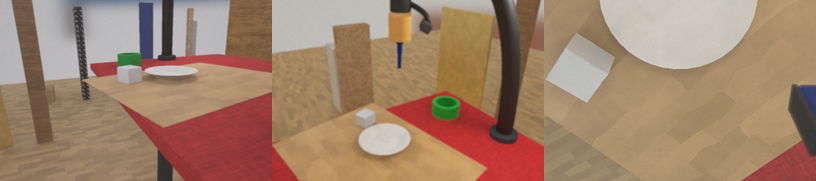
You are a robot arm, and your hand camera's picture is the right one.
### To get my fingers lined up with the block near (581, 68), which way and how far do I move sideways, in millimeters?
left 89 mm

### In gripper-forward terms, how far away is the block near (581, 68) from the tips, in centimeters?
23.2 cm

